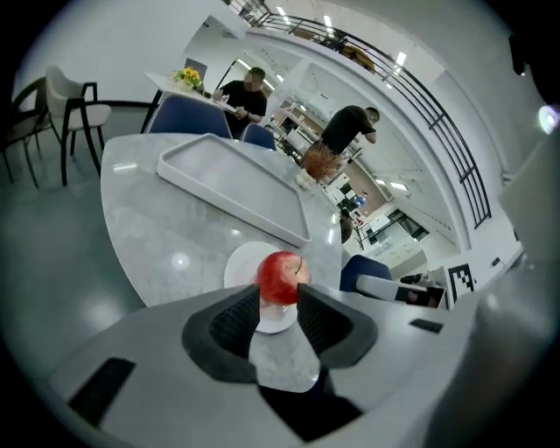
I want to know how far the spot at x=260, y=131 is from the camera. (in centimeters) 72.4 centimeters
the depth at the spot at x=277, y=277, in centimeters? 16.2 centimeters
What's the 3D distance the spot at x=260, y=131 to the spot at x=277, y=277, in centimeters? 86.2 centimeters
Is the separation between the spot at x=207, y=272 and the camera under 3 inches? no
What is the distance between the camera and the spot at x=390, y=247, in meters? 3.426 meters
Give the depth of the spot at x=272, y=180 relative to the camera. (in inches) 18.0 inches
